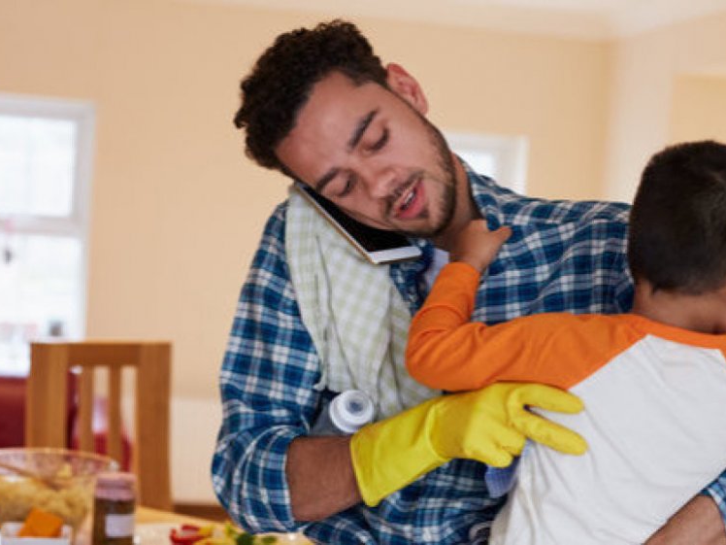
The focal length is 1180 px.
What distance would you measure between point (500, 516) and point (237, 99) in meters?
4.73

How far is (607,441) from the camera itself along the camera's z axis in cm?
118

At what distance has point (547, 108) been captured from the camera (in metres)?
6.15

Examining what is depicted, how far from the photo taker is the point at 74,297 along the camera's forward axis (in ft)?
19.6

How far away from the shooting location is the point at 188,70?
5.82 meters

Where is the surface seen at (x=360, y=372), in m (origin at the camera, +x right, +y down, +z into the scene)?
(0.00, 0.12, 1.41)

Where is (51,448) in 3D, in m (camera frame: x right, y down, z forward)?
(-0.68, 0.39, 2.60)

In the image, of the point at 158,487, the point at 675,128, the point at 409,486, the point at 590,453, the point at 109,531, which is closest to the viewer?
the point at 590,453

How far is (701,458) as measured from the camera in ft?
3.90

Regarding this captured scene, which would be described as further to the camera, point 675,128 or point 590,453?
point 675,128

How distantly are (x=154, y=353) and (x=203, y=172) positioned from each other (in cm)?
312

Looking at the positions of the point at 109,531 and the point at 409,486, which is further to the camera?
the point at 109,531

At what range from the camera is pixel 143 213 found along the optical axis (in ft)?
19.1

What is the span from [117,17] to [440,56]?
161 centimetres

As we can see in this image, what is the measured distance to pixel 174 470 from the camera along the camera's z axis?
19.1ft

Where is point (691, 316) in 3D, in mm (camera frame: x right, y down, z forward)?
(334, 44, 1208)

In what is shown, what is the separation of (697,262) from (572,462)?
234 mm

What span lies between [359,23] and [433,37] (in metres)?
0.39

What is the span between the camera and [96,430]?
16.9 feet

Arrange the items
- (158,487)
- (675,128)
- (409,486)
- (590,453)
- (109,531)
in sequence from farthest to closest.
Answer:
1. (675,128)
2. (158,487)
3. (109,531)
4. (409,486)
5. (590,453)

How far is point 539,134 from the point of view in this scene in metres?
6.14

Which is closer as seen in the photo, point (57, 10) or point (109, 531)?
point (109, 531)

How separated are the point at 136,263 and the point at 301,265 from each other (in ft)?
14.8
